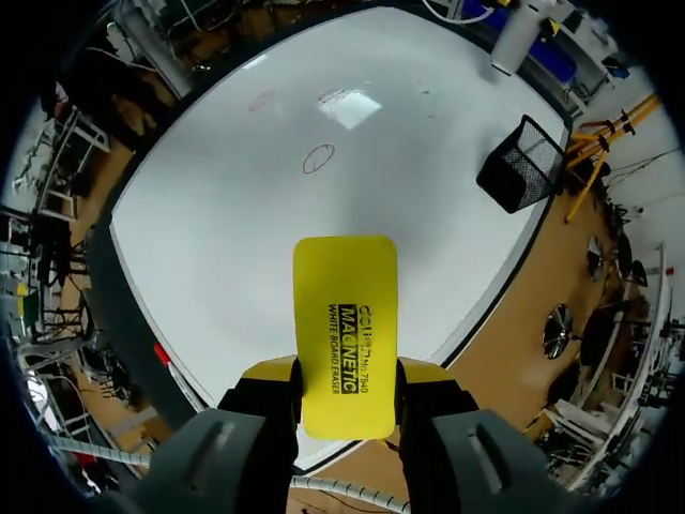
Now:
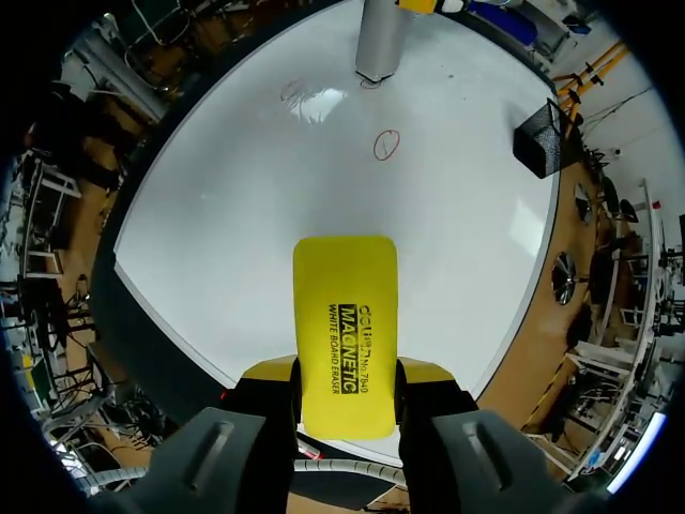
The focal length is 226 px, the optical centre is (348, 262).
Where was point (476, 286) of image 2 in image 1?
hidden
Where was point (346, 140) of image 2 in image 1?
[283, 153]
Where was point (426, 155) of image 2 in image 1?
[355, 172]
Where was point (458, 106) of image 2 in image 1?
[419, 123]
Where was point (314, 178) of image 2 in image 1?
[247, 184]
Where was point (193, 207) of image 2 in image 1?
[166, 193]
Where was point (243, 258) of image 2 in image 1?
[186, 241]
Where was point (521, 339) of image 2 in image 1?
hidden
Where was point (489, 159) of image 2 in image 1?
[437, 182]
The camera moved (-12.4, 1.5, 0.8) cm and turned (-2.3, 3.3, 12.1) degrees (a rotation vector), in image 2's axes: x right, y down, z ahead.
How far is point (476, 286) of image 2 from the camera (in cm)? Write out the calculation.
In image 1: hidden, so can't triangulate
Depth by eye ~ 23.4 cm
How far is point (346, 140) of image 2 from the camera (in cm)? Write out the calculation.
In image 1: (283, 153)
Lens distortion: too large to triangulate
Depth by eye ~ 23.9 cm
